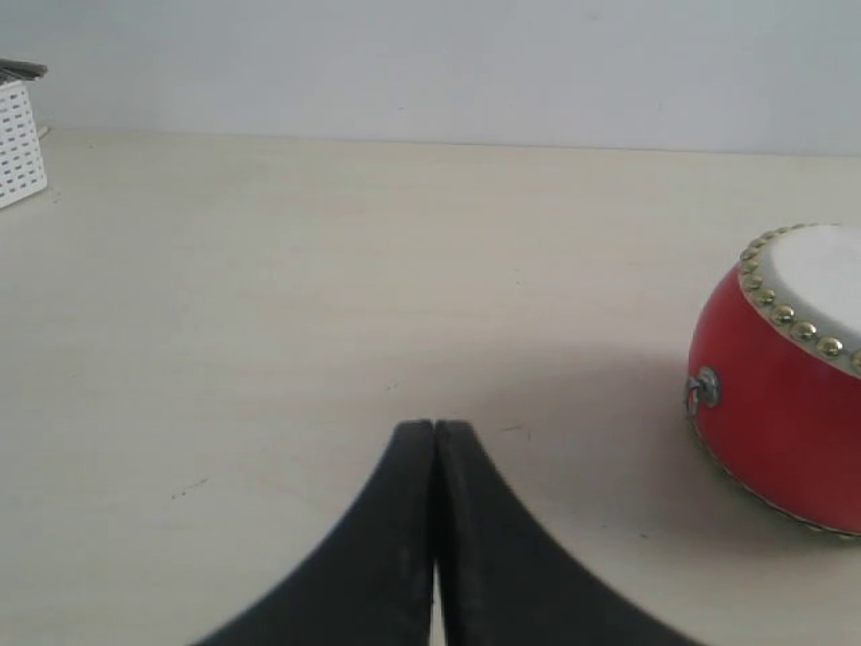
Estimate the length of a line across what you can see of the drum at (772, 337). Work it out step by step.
Actual size ≈ 12.9 cm
Edge pixels: (772, 230), (772, 506)
Size in the image = 506 - 230 = 276 px
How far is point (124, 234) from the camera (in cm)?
50.1
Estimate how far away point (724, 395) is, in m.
0.303
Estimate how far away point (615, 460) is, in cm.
34.2
